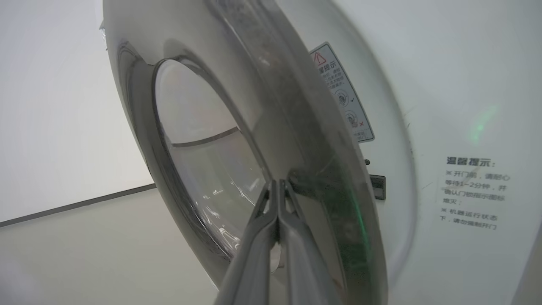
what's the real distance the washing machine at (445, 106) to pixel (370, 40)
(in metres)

0.054 m

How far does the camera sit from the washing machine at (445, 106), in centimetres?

10.6 cm

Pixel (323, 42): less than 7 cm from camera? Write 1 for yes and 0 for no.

0

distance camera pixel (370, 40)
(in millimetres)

117 mm

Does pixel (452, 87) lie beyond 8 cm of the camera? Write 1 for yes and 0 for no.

1

